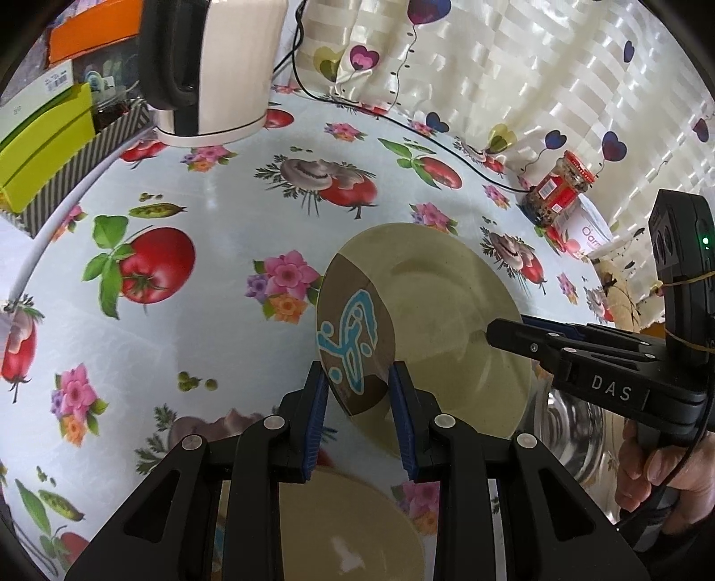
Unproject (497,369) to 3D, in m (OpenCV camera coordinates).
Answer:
(0.092, 0.045, 0.159)

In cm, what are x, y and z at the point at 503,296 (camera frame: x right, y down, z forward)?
(11.2, -0.2, 18.7)

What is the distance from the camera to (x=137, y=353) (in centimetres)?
13.1

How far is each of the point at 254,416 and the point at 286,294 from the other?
8.3cm

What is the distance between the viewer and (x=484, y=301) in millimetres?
184

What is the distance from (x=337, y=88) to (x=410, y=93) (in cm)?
12.0

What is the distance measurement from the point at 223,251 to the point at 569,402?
33.8 cm

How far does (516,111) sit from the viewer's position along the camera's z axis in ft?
1.081

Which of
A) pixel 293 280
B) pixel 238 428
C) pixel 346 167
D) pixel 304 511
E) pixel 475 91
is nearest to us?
pixel 304 511

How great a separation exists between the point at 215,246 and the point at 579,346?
236 millimetres

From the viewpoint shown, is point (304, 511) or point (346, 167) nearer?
point (304, 511)

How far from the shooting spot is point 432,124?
0.400 meters

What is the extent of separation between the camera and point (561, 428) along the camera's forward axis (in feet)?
0.635

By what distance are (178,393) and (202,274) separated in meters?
0.082

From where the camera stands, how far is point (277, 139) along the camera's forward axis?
268mm

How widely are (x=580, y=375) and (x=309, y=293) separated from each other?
0.551 ft

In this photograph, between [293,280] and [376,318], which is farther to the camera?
[293,280]

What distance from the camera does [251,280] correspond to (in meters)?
0.180

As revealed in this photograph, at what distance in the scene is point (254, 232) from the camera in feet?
0.650

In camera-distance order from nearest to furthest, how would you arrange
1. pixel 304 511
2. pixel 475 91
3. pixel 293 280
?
1. pixel 304 511
2. pixel 293 280
3. pixel 475 91

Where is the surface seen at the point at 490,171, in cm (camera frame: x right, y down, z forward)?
(24.0, -22.8, 40.8)

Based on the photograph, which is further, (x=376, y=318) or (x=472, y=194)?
(x=472, y=194)

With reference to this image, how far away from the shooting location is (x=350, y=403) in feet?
0.387
